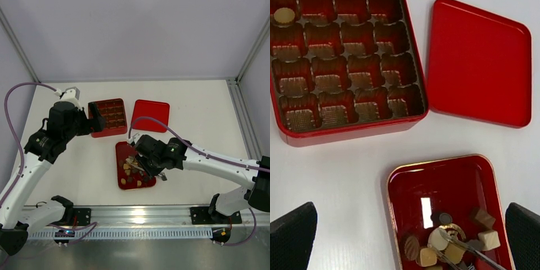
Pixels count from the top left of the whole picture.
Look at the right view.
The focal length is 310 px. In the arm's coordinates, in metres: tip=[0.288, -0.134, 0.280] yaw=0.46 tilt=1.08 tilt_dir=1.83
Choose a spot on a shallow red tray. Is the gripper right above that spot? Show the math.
Shallow red tray: at (440, 181)
Spot straight below the gripper: (341, 222)
Offset right in the picture ≈ 0.138 m
Offset up in the picture ≈ 0.059 m
Picture right, in the arm's axes = (cos(yaw), sin(yaw)) = (cos(0.46), sin(0.46)) = (0.896, 0.444)
Picture up, in the arm's axes = (-sin(yaw), cos(yaw)) = (-0.444, 0.896)
Move = offset right × picture right + offset up × picture up = 0.138 × (0.896, 0.444) + 0.059 × (-0.444, 0.896) = (0.097, 0.114) m
New position = tip + move = (0.288, -0.134) + (0.097, 0.114) = (0.385, -0.020) m
Length of the move = √(0.097² + 0.114²) = 0.150 m
Lined up (within 0.02 m)? 0.150 ≥ 0.02, so no
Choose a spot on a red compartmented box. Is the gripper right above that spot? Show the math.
Red compartmented box: at (346, 129)
Spot straight below the gripper: (341, 222)
Offset right in the picture ≈ -0.005 m
Offset up in the picture ≈ 0.104 m
Picture right, in the arm's axes = (cos(yaw), sin(yaw)) = (cos(0.46), sin(0.46)) = (0.896, 0.444)
Picture up, in the arm's axes = (-sin(yaw), cos(yaw)) = (-0.444, 0.896)
Move = offset right × picture right + offset up × picture up = -0.005 × (0.896, 0.444) + 0.104 × (-0.444, 0.896) = (-0.051, 0.091) m
New position = tip + move = (0.288, -0.134) + (-0.051, 0.091) = (0.237, -0.043) m
Length of the move = √((-0.051)² + 0.091²) = 0.104 m
Lined up (within 0.02 m)? 0.104 ≥ 0.02, so no
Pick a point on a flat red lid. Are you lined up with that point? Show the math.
Flat red lid: at (478, 62)
Spot straight below the gripper: (341, 222)
Offset right in the picture ≈ 0.201 m
Offset up in the picture ≈ 0.250 m
Picture right, in the arm's axes = (cos(yaw), sin(yaw)) = (cos(0.46), sin(0.46)) = (0.896, 0.444)
Picture up, in the arm's axes = (-sin(yaw), cos(yaw)) = (-0.444, 0.896)
Move = offset right × picture right + offset up × picture up = 0.201 × (0.896, 0.444) + 0.250 × (-0.444, 0.896) = (0.069, 0.313) m
New position = tip + move = (0.288, -0.134) + (0.069, 0.313) = (0.357, 0.179) m
Length of the move = √(0.069² + 0.313²) = 0.321 m
Lined up (within 0.02 m)? 0.321 ≥ 0.02, so no
